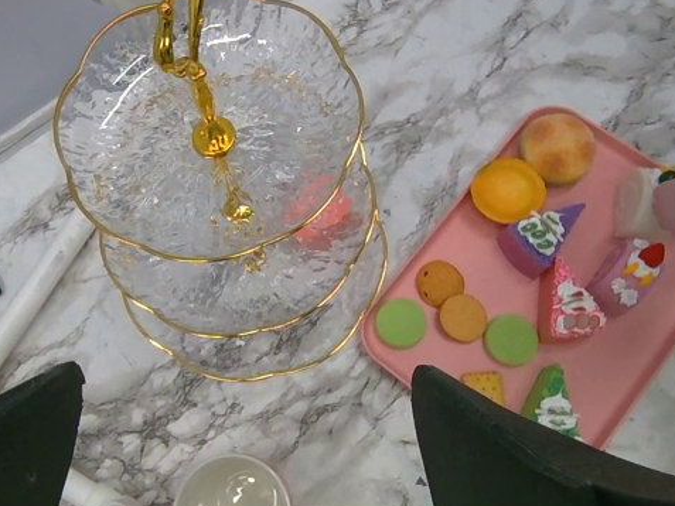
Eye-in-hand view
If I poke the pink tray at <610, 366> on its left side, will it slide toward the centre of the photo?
No

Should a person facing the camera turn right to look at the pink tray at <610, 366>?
No

